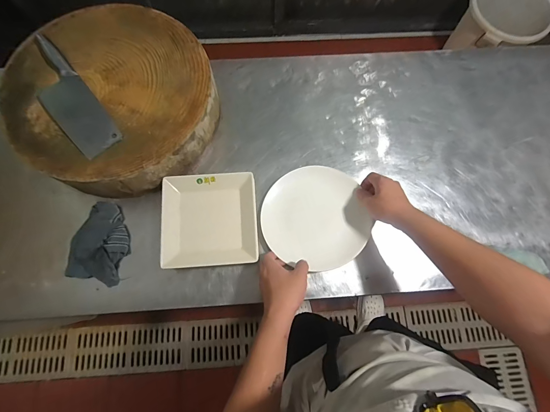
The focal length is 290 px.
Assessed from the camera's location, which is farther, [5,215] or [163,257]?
[5,215]

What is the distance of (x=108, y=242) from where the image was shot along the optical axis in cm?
60.3

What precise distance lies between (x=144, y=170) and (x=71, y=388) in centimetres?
136.0

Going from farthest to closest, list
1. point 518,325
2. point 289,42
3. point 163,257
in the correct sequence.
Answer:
point 289,42 > point 163,257 > point 518,325

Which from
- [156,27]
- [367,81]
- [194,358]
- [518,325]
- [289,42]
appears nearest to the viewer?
[518,325]

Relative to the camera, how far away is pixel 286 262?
1.928ft

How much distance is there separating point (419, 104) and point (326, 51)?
1301 millimetres

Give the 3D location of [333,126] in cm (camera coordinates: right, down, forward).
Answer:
(14.2, -19.2, 70.2)

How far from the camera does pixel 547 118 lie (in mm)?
741

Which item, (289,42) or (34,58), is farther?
(289,42)

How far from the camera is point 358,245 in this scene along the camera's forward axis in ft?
1.916

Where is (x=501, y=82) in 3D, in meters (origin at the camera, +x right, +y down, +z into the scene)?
(0.576, -0.313, 0.740)

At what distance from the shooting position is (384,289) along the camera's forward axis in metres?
0.616

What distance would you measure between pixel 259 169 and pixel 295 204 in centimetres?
12.3

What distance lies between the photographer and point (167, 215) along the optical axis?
0.588 m

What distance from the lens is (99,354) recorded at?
1338 millimetres

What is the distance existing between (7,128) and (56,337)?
1176 mm

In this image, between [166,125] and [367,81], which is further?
[367,81]

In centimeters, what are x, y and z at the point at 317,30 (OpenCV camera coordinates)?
(26.0, -108.9, 180.5)

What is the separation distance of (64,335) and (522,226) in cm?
175.1

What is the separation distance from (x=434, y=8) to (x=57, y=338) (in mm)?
2643

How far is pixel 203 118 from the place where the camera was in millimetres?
589

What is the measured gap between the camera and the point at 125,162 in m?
0.544
